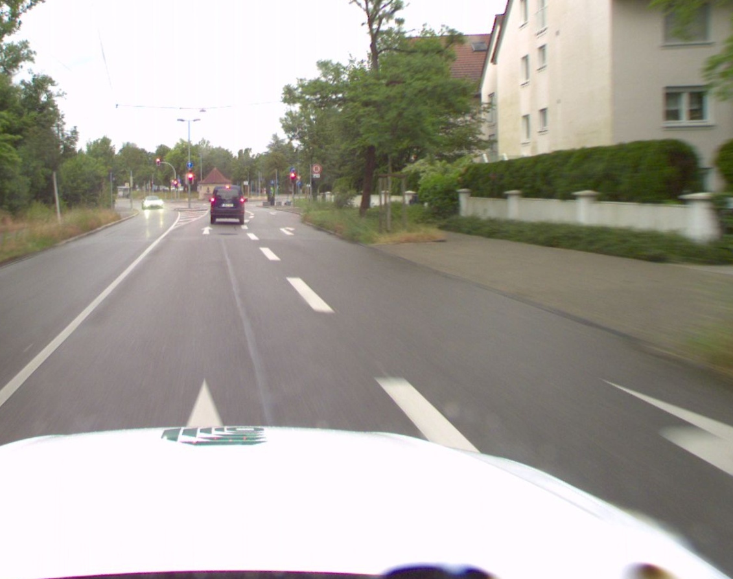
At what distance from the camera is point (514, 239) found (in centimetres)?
1934

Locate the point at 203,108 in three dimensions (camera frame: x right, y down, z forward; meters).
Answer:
(-10.70, -11.75, 39.49)

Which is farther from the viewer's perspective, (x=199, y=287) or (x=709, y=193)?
(x=709, y=193)

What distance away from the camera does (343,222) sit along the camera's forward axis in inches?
889

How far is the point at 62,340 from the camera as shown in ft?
20.0

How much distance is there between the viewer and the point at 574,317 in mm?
8688

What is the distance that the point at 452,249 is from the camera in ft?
55.2

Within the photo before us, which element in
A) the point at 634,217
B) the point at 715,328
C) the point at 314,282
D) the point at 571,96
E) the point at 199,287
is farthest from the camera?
the point at 571,96

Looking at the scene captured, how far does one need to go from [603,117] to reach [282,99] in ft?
36.2

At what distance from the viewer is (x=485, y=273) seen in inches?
490

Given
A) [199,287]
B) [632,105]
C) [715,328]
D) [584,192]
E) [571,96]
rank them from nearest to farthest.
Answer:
[715,328] → [199,287] → [584,192] → [632,105] → [571,96]

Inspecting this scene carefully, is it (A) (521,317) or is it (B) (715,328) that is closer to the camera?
(B) (715,328)

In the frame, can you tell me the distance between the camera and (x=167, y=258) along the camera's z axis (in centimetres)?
1332

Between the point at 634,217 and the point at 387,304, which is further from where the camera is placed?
the point at 634,217

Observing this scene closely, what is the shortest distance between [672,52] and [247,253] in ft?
53.9

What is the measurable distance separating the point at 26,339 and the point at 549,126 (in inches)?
1016

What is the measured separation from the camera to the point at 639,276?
11897mm

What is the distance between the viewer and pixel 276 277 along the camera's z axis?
1096 cm

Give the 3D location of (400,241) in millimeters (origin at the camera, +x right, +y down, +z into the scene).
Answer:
(827, -1408, 19032)

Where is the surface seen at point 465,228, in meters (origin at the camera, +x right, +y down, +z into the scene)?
(3.09, -2.13, 22.79)

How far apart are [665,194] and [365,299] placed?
30.2 feet

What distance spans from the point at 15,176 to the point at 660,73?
1168 inches

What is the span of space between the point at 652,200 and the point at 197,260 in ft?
33.5
